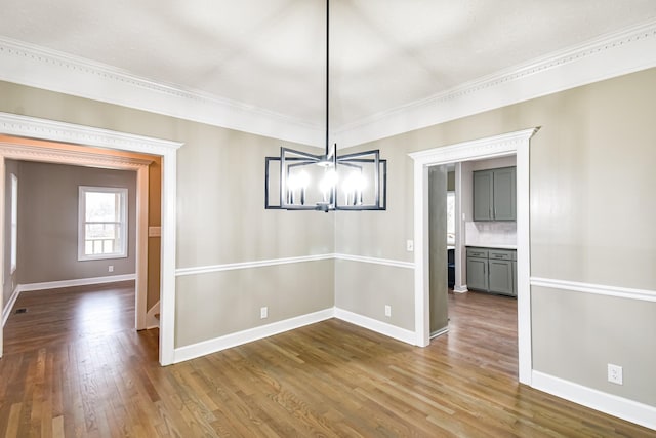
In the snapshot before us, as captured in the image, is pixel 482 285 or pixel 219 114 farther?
pixel 482 285

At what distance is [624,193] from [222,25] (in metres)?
3.13

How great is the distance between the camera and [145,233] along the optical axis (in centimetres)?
426

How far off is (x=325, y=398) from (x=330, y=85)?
291 cm

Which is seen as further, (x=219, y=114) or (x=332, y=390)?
(x=219, y=114)

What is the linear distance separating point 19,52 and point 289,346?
11.8 feet

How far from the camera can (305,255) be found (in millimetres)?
4387

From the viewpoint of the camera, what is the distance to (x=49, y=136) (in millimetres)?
2592

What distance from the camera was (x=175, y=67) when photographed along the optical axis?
2.78 m

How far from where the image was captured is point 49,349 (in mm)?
3570

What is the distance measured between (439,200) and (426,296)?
4.14 feet

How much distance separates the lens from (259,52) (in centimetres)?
255

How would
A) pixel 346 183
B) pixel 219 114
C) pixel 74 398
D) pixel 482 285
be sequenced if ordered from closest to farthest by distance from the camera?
pixel 346 183
pixel 74 398
pixel 219 114
pixel 482 285

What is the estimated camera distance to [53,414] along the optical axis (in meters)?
2.36

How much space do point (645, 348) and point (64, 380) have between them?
15.5 feet

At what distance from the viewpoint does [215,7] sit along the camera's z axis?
6.53 ft

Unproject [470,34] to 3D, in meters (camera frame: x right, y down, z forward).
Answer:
(1.03, -1.33, 2.27)

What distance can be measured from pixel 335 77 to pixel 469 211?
4786 mm

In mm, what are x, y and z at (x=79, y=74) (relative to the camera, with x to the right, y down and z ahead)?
(-2117, -1231, 2678)

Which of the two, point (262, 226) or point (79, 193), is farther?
point (79, 193)

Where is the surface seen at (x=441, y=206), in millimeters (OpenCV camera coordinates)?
(1485, -161, 4121)

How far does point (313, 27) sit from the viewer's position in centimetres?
222

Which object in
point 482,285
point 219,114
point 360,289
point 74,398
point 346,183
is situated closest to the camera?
point 346,183
